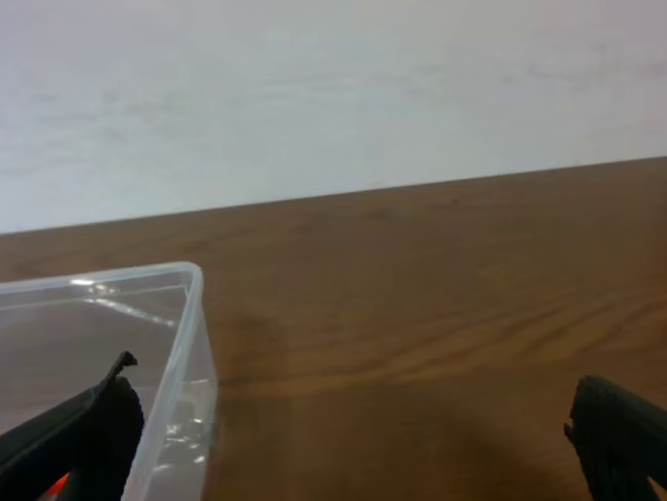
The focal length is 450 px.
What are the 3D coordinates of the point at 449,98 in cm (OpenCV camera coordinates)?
(14.7, -19.2, 56.2)

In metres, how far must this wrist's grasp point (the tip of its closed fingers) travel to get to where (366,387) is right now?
0.236

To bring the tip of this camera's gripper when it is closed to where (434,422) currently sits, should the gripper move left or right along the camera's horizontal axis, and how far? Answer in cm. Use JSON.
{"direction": "right", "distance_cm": 6.2}

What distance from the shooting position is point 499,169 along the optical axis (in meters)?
0.619

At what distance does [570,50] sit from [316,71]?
1.039 ft

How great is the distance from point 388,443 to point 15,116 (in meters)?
0.551

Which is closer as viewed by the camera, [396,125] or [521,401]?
[521,401]

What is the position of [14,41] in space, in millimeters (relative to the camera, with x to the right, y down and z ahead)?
(-343, -226, 495)

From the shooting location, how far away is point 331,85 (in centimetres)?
54.4

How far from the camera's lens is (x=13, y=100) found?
52.5 cm

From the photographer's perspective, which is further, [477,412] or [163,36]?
[163,36]

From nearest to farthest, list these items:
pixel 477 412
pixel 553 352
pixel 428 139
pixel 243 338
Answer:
pixel 477 412 → pixel 553 352 → pixel 243 338 → pixel 428 139

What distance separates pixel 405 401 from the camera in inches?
12.13

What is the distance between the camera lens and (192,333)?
0.811 feet

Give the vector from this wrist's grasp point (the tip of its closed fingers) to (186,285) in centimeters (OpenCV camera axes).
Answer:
(-9.8, -1.2, 20.0)

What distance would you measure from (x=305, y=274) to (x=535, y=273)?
0.731 ft

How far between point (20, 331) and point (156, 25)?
0.353 metres

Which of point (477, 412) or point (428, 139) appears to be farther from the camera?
point (428, 139)

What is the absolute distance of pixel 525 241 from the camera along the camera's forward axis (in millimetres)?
469

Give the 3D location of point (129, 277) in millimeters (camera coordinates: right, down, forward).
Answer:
(-130, 17, 294)

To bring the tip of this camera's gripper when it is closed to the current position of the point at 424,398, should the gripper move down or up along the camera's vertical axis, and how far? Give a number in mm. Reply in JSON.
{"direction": "down", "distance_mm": 67}

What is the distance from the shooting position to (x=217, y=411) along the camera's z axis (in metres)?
0.318

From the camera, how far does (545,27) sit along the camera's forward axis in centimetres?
52.7

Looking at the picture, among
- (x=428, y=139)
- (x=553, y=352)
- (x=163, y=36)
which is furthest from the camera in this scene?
(x=428, y=139)

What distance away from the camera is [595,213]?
0.505m

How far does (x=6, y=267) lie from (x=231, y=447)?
40.4 cm

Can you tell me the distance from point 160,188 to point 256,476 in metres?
0.427
